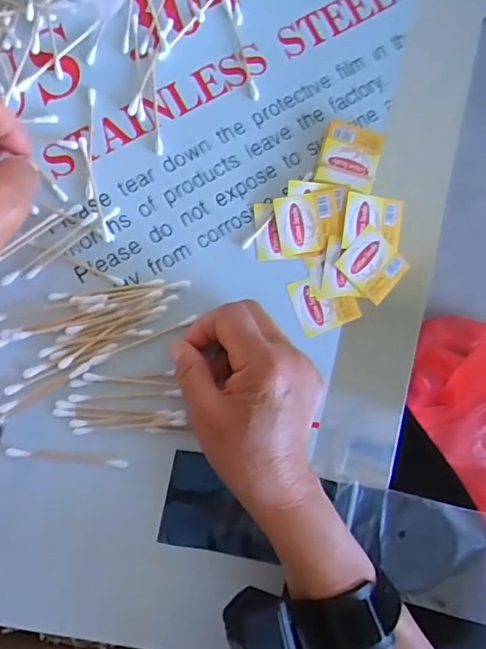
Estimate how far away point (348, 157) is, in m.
0.348
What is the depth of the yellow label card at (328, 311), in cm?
34.8
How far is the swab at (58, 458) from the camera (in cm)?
31.6
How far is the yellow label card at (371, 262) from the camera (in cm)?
35.3
